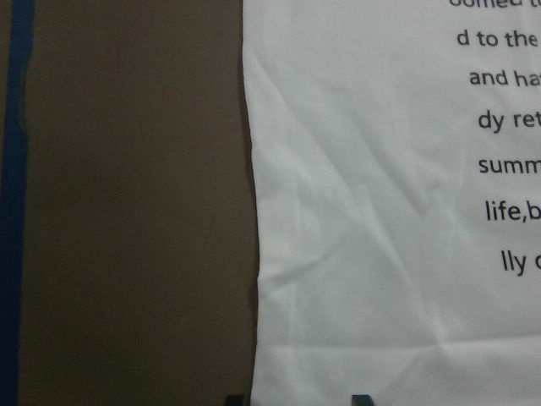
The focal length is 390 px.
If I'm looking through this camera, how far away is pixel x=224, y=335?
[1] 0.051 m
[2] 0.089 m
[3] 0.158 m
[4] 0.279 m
3

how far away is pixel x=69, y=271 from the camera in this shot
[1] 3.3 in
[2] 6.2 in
2

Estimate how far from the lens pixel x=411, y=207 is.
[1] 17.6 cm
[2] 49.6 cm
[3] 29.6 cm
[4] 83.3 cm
1

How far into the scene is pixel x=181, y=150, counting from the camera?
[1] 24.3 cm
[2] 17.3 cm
2

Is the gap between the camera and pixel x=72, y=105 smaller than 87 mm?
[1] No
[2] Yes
1

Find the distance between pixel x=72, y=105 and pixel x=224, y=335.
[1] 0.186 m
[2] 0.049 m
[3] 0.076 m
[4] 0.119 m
4

